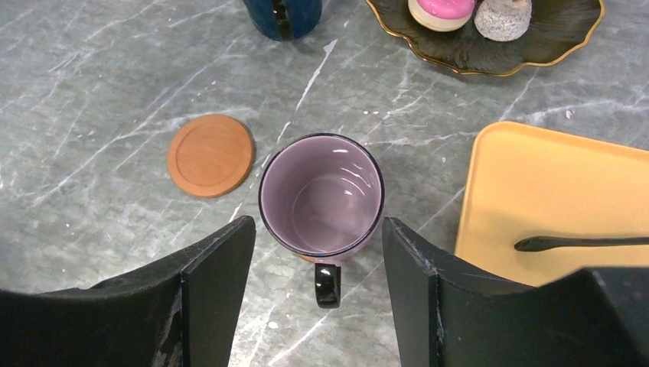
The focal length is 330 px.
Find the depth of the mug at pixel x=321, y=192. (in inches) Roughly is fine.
Roughly 12 in
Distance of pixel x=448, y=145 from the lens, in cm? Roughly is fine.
Roughly 34 cm
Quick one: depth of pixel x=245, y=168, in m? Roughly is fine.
Roughly 0.33 m
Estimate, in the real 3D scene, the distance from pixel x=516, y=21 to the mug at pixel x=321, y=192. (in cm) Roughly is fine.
Roughly 27 cm
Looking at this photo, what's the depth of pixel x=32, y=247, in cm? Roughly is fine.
Roughly 33 cm
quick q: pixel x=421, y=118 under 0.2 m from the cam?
No
